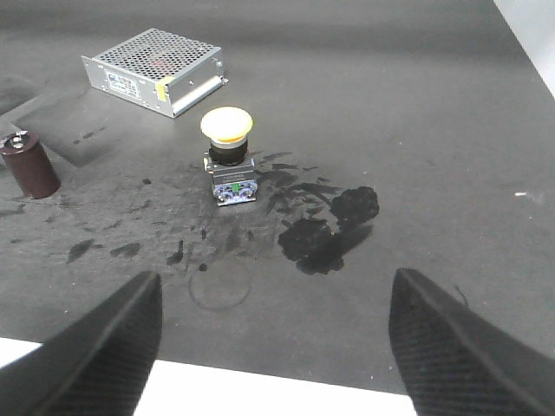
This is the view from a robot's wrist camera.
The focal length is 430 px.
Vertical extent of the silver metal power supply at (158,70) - 4.0cm
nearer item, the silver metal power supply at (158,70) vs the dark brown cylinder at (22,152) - the dark brown cylinder
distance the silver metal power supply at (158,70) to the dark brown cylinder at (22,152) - 17.0cm
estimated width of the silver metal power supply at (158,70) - 13.1cm
